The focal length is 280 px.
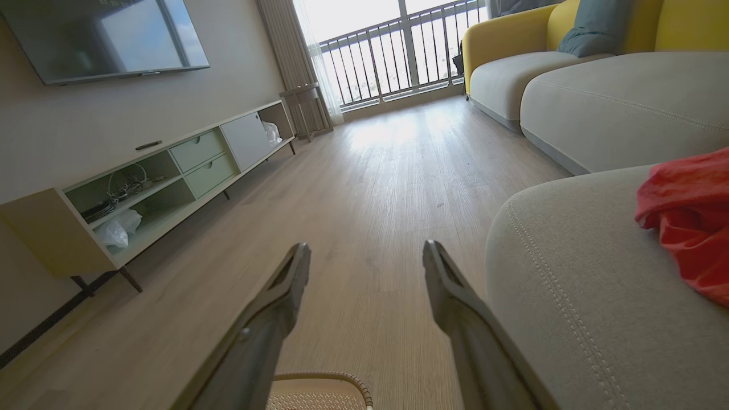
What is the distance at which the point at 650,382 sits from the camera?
183mm

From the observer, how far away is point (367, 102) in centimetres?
351.8

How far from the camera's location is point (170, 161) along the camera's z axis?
137.5 centimetres

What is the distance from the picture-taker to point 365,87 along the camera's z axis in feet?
11.442

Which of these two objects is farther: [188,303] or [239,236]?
[239,236]

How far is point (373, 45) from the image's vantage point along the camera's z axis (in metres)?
3.258

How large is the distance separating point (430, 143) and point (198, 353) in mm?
1638

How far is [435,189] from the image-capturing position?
1274mm

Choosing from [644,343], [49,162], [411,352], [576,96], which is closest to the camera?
[644,343]

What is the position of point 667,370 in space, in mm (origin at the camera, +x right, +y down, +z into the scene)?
(209, 115, 181)

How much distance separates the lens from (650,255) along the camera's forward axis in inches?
9.96

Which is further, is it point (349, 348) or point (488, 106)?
point (488, 106)

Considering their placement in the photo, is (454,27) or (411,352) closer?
(411,352)

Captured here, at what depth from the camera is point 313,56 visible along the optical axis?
3.181m

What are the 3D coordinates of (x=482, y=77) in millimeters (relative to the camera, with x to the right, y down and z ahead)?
(837, -896, 1982)

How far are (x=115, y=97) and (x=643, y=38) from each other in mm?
2566

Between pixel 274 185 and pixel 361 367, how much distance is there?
1.563 metres

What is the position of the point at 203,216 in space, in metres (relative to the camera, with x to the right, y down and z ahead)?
(-1.017, 0.080, 1.784)

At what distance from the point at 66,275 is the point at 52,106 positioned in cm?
74.0

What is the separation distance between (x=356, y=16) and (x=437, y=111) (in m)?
1.546

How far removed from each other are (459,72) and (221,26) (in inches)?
88.88

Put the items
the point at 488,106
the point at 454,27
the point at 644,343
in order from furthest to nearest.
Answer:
the point at 454,27 → the point at 488,106 → the point at 644,343

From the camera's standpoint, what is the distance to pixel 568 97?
96.3 cm
